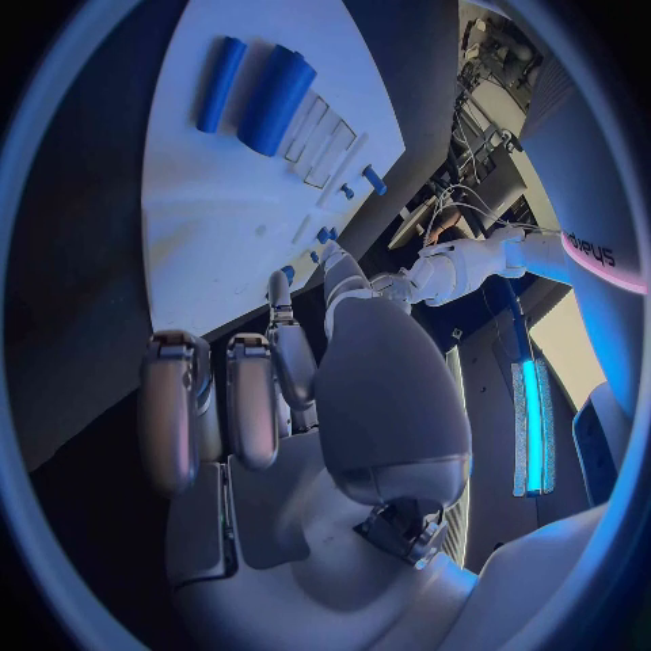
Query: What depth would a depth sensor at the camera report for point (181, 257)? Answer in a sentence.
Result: The distance between the camera and point (181, 257) comes out to 14.8 cm.
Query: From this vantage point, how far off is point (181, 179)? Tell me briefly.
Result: The depth of point (181, 179) is 9.6 cm.
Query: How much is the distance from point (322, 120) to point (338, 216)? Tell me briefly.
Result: Point (322, 120) and point (338, 216) are 20.2 cm apart.
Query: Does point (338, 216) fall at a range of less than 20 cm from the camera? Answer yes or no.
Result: No.
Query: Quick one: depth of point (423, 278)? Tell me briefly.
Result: Point (423, 278) lies at roughly 31.8 cm from the camera.
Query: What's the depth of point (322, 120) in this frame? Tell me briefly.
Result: In camera coordinates, point (322, 120) has a depth of 12.7 cm.
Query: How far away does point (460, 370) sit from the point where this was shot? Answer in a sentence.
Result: From the viewpoint of this photo, point (460, 370) is 219.5 cm away.
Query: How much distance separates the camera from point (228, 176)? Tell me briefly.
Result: The scene depth at point (228, 176) is 12.7 cm.
